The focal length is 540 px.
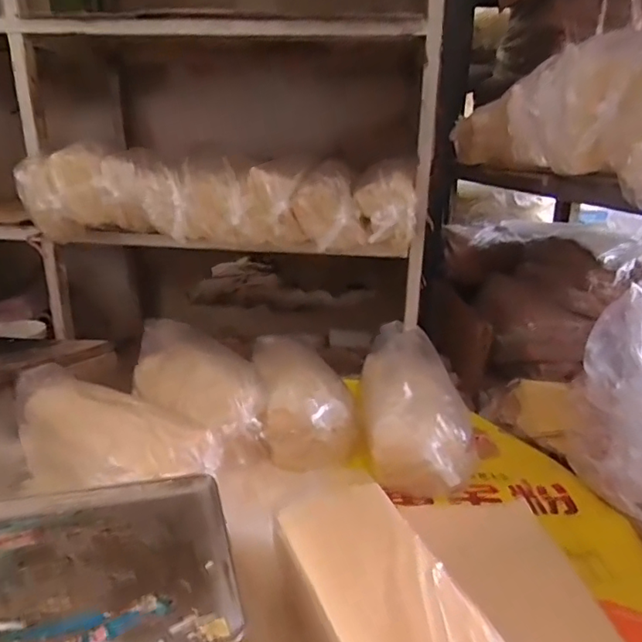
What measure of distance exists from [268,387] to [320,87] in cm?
88.3

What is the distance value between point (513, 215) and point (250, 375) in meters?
1.46

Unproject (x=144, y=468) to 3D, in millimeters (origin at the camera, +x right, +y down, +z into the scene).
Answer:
(-215, 179, 653)

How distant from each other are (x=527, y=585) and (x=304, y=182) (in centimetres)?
74.3

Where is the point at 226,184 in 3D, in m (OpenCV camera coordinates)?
(-0.170, -0.245, 0.966)

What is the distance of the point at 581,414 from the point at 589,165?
528 millimetres

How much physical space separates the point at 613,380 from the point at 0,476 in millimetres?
1044

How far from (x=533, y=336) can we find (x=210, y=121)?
1019 mm

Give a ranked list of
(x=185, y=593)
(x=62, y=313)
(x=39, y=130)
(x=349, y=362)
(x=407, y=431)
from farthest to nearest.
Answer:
(x=349, y=362)
(x=62, y=313)
(x=39, y=130)
(x=407, y=431)
(x=185, y=593)

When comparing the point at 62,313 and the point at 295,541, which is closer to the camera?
the point at 295,541

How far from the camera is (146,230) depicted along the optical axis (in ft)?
3.46

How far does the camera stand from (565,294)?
1.20 metres

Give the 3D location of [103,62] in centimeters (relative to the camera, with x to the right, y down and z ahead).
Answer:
(-56.9, -67.6, 140.5)

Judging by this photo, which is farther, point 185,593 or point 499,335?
point 499,335

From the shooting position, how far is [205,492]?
616 mm

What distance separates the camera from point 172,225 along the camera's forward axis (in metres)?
0.97

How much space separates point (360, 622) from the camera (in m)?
0.44

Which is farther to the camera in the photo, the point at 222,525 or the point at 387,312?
the point at 387,312

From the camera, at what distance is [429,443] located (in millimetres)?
767

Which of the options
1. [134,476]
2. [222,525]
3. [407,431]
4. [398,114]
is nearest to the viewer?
[222,525]

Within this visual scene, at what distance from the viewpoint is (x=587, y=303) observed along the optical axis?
114.8cm

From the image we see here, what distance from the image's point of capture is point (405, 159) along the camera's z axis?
53.44 inches

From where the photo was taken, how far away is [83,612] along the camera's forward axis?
471mm
